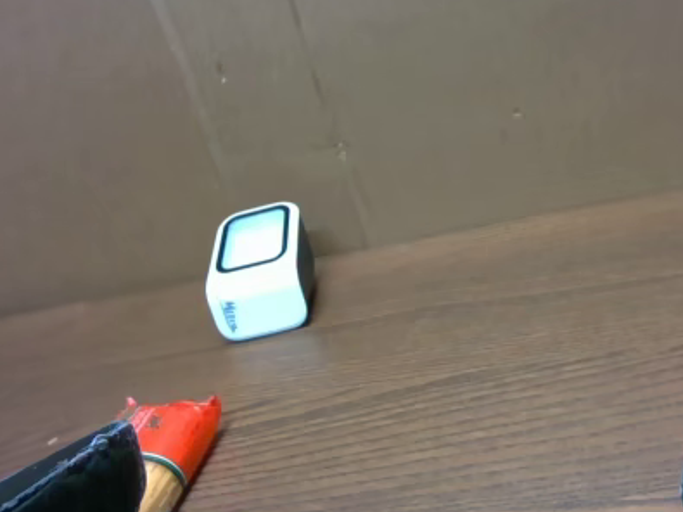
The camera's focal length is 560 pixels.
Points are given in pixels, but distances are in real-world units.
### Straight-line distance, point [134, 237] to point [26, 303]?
They're about 213mm apart.

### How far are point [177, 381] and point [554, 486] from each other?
About 348mm apart.

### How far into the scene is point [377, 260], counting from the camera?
Approximately 623mm.

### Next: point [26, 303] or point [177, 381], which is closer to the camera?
Should be point [177, 381].

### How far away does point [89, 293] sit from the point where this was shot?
Around 794mm.

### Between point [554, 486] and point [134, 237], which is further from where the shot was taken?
Farther: point [134, 237]

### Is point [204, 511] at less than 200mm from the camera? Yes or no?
No

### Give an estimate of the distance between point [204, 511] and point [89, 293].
It comes to 509mm.

